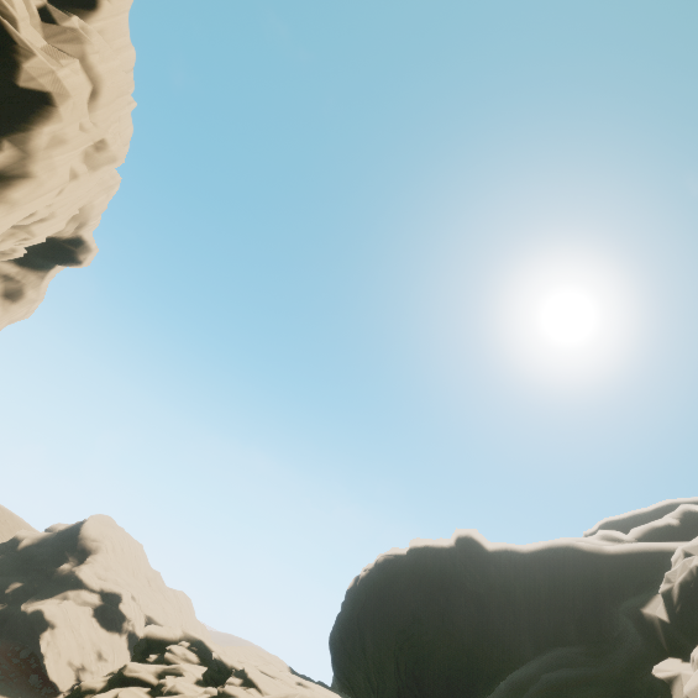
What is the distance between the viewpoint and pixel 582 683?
1750 centimetres

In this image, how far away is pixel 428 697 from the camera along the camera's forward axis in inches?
998

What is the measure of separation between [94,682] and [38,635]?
51.7 m

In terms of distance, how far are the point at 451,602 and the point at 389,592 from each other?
5.20m

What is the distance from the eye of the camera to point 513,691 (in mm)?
18721

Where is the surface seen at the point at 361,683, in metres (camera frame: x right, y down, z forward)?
(0.88, 26.03, 30.63)

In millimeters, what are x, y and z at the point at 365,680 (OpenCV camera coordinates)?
(1150, 25376, 30202)

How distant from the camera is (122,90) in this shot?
24.2m

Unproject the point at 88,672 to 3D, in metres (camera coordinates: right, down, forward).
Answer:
(-35.03, 43.37, 51.61)

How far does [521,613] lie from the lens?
26321mm

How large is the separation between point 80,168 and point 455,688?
4075 cm

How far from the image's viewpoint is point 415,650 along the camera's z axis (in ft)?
89.6

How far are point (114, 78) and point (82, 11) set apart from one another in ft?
13.0

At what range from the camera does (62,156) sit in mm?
22774

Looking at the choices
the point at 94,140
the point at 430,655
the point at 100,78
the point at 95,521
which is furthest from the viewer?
the point at 95,521

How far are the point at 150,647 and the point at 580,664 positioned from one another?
2232 centimetres

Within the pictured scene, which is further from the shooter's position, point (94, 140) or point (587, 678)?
point (94, 140)

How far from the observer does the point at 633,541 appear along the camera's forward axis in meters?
26.8

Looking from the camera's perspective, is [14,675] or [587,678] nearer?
[587,678]

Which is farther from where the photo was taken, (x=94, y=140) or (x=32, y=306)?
(x=32, y=306)

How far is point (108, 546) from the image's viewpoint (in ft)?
242

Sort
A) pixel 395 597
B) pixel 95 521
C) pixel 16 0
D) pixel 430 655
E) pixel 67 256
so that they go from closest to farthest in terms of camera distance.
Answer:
pixel 16 0, pixel 430 655, pixel 395 597, pixel 67 256, pixel 95 521

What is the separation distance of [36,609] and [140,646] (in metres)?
51.9
